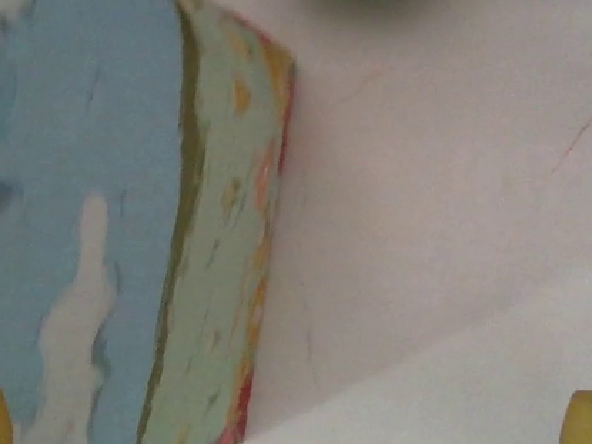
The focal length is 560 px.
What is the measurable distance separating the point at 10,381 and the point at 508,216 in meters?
0.227

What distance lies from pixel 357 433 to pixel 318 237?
0.100 meters

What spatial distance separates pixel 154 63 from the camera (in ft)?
0.488

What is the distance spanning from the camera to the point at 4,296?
11.1 cm

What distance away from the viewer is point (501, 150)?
10.88 inches

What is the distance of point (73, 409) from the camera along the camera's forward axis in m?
0.139

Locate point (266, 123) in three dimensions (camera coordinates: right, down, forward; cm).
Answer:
(-1.3, -4.1, 23.2)

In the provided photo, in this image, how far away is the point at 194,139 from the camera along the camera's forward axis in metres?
0.171

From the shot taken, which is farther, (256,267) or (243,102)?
(256,267)

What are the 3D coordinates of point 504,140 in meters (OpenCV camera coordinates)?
(0.102, -0.040, 0.277)

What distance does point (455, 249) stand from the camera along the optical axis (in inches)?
10.87

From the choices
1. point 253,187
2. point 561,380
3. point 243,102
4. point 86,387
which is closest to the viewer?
point 86,387

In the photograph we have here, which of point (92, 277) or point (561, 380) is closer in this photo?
point (92, 277)

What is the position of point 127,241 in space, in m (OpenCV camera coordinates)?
(-0.044, 0.005, 0.146)

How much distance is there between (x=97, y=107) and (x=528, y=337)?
217mm

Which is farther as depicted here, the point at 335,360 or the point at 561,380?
the point at 335,360

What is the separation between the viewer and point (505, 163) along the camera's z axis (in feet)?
0.902

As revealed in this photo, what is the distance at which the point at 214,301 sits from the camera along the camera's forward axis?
21.1 cm

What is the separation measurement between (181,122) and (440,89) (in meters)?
0.172

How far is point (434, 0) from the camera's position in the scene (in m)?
0.298

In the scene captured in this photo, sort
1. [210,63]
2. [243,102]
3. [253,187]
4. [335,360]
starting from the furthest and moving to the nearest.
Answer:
1. [335,360]
2. [253,187]
3. [243,102]
4. [210,63]

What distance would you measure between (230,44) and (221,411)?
0.155m

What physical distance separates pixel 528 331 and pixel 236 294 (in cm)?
13.6
